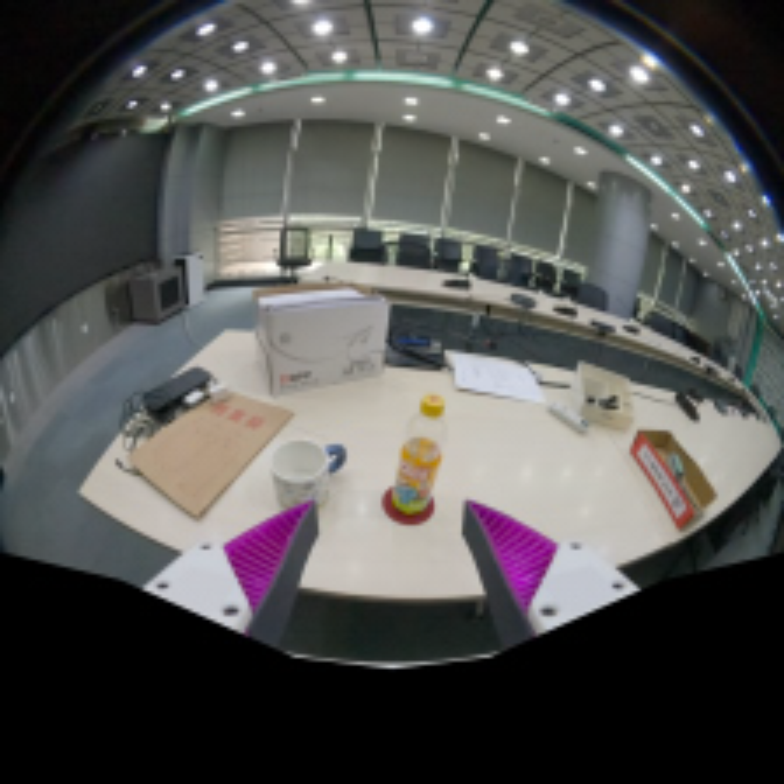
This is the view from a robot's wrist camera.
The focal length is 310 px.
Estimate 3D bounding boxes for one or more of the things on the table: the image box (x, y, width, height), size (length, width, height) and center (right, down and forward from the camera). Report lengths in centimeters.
white mug: [273, 441, 73, 67], [12.5, 9.9, 8.3], [-13.2, 13.9, 47.7] cm

